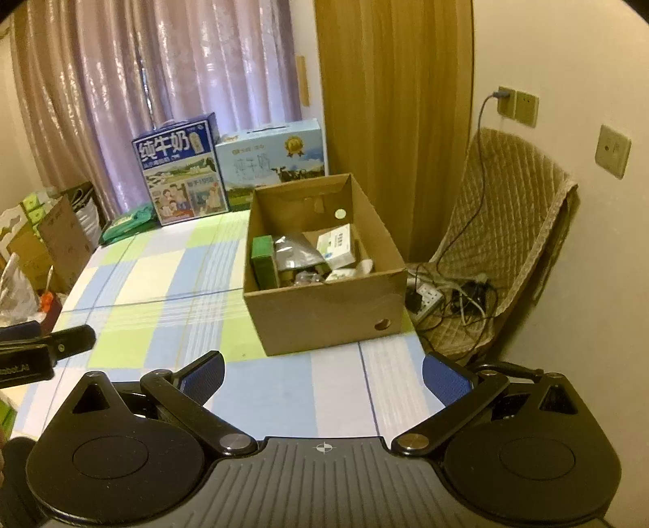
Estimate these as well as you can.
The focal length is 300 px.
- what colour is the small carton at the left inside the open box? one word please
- green
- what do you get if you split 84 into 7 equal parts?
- 12 in each part
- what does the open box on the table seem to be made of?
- brown cardboard
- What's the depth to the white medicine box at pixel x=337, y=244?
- 57 centimeters
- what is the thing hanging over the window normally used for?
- blocking light and giving privacy
